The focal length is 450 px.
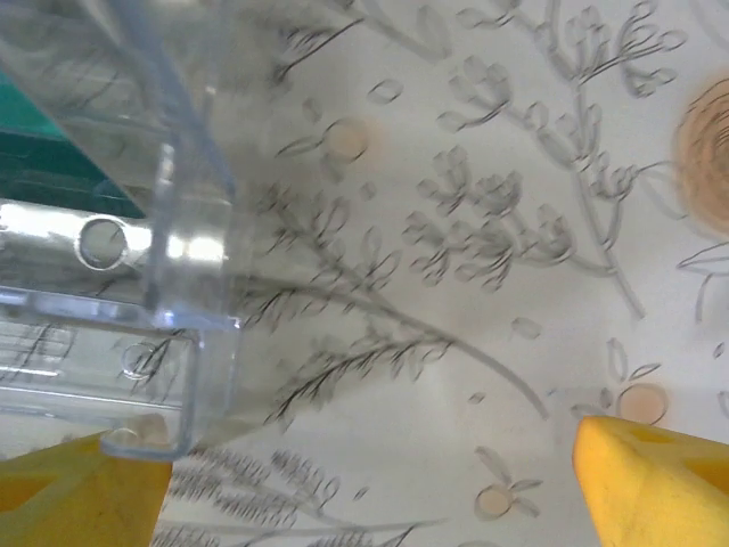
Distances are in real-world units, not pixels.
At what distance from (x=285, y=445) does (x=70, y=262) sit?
60 mm

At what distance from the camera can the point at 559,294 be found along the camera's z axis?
0.338ft

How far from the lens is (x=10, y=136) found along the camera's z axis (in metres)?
0.088

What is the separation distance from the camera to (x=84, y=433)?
93mm

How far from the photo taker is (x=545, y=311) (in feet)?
0.337

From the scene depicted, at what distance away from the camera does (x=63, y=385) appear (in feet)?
0.303

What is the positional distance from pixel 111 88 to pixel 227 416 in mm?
72

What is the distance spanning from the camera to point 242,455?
0.097 m

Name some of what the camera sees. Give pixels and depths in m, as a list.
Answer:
- teal card (46, 154): 0.089 m

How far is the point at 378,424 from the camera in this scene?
0.328ft

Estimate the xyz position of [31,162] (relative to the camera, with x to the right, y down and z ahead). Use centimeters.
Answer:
(-6.8, -2.2, 8.9)

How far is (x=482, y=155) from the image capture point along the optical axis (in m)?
0.099

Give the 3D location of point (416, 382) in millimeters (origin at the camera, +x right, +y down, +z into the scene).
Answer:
(11, 25, 100)

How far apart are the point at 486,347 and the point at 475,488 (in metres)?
0.033

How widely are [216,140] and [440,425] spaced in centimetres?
7.9
